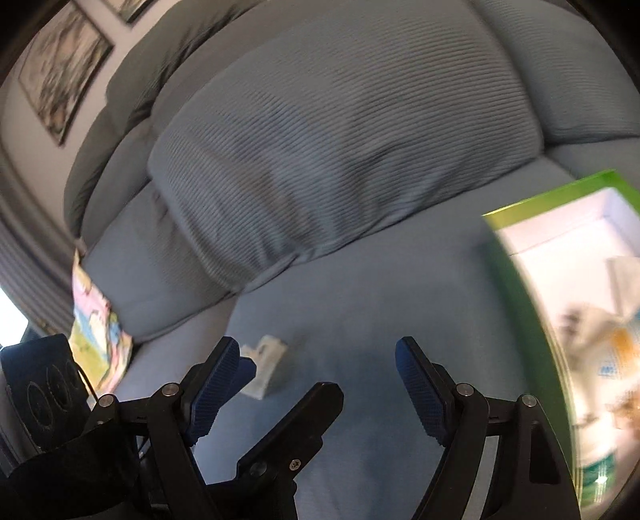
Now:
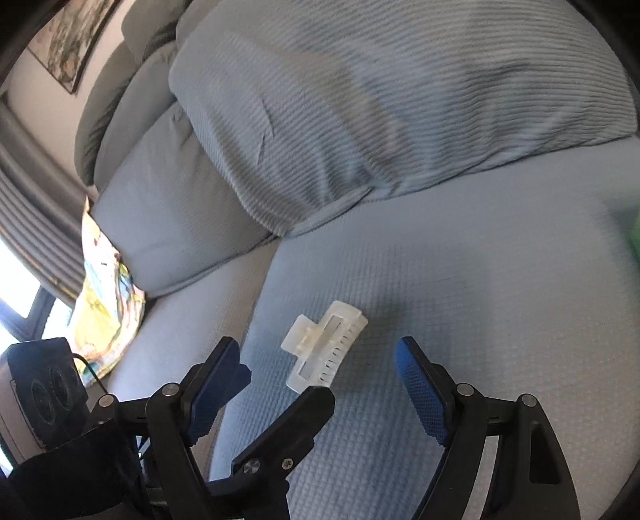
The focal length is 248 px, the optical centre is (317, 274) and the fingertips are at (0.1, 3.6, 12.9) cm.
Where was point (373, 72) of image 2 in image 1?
[285, 174]
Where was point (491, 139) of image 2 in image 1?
[376, 208]
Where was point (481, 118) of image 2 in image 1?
[364, 196]
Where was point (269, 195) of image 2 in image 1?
[225, 263]
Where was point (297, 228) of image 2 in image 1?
[248, 286]
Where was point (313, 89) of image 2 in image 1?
[247, 190]
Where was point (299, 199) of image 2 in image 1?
[247, 265]
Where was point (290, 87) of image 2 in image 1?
[233, 190]
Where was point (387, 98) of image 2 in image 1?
[296, 192]
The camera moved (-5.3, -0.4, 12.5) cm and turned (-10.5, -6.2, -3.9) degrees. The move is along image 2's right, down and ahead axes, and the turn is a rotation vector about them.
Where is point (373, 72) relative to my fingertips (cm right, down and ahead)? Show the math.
Same point in image 1: (285, 174)
Lens distortion: too large to triangulate
Depth by eye ≈ 17.8 cm
Right of the camera ≈ 5.4 cm
Down from the camera ≈ -19.7 cm
Offset = (right, down, depth) - fingertips = (5.4, -19.7, 17.8) - (0.1, 3.6, 12.9) = (5.3, -23.3, 4.9) cm
Between the fingers? no
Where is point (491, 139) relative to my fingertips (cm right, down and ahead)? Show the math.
Same point in image 1: (376, 208)
Lens distortion: too large to triangulate
Depth by eye ≈ 18.3 cm
Right of the camera ≈ 18.4 cm
Down from the camera ≈ -14.2 cm
Offset = (right, down, depth) - fingertips = (18.4, -14.2, 18.3) - (0.1, 3.6, 12.9) = (18.3, -17.8, 5.4) cm
Between the fingers? no
